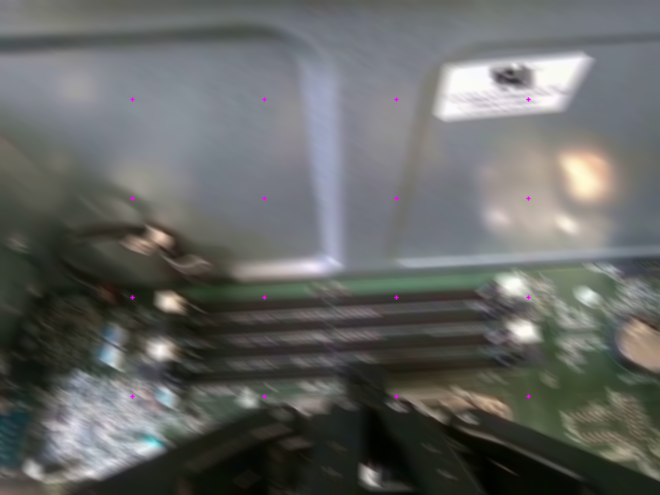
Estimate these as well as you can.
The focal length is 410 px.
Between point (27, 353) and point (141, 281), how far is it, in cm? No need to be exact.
6
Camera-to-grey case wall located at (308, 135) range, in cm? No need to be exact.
11
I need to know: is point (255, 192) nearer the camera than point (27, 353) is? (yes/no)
Yes
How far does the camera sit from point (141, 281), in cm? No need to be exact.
19
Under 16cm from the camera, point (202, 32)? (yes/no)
Yes
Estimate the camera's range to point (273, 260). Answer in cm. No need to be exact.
18
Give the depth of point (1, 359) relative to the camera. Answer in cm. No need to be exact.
16
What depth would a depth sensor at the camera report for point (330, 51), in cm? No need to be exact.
8
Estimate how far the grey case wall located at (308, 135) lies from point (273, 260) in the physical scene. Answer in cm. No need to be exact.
8
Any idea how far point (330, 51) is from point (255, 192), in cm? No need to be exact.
6
